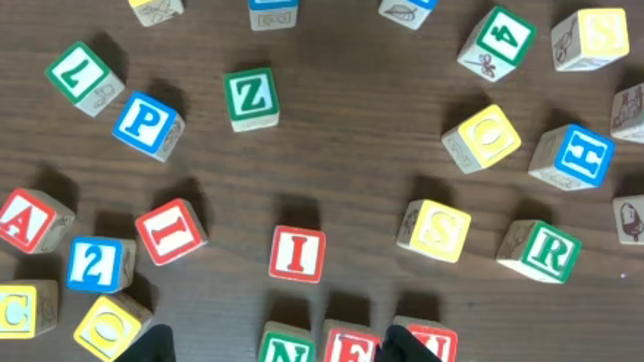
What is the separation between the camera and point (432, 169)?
0.322 metres

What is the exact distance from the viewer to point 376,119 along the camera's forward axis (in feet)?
1.054

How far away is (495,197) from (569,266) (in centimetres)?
5.9

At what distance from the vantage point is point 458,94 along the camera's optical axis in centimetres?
32.9

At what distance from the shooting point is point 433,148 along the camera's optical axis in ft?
1.061

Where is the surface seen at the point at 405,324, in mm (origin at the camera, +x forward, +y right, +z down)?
(296, 50, 88)

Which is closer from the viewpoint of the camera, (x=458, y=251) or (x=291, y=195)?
(x=458, y=251)

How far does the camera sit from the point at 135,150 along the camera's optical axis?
0.301 m

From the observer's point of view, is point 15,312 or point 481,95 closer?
point 15,312

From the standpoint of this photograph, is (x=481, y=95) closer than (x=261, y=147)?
No

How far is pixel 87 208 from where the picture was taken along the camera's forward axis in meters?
0.293

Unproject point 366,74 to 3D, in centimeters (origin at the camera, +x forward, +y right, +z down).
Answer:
(32.4, 2.8, -7.1)

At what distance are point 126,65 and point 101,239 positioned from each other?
0.390 feet

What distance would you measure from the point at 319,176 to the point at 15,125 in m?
0.202

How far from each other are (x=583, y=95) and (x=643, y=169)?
6.2cm

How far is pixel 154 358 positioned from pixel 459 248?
237mm

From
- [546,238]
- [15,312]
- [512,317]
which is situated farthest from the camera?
[512,317]

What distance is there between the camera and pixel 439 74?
1.081 feet

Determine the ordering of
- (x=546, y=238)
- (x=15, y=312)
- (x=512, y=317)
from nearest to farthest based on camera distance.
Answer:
1. (x=15, y=312)
2. (x=546, y=238)
3. (x=512, y=317)

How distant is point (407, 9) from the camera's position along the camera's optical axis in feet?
1.017

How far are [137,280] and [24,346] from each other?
3.23 inches

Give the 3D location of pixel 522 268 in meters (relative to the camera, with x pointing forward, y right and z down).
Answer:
(0.303, 0.121, 0.054)

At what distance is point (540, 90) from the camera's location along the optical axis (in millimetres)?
336
